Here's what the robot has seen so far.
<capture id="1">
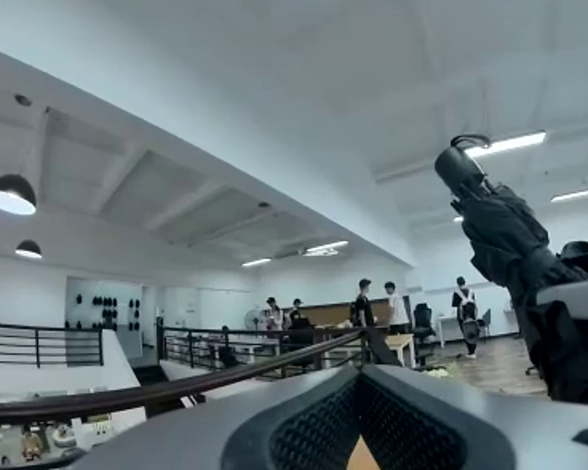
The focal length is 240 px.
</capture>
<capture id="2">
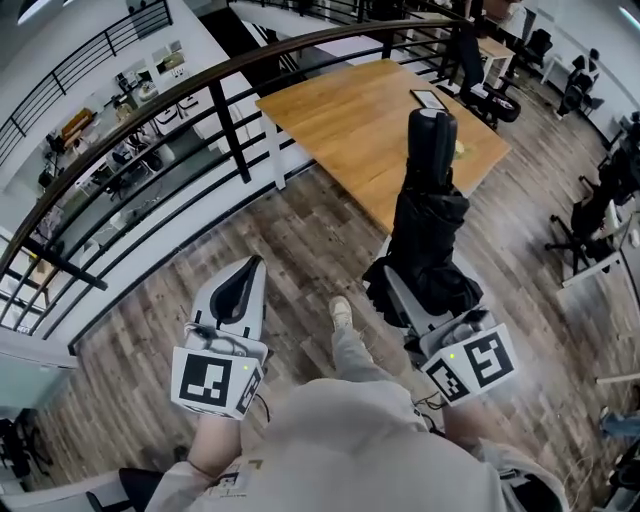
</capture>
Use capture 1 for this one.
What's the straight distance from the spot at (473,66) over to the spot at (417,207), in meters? 3.68m
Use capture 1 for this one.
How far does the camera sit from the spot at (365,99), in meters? 2.84m
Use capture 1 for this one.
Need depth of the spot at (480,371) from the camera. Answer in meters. 2.74m
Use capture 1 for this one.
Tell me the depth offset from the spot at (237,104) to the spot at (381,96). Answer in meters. 1.14m
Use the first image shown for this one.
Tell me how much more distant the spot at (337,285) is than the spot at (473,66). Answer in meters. 4.20m
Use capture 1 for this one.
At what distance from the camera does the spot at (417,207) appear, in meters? 5.33m
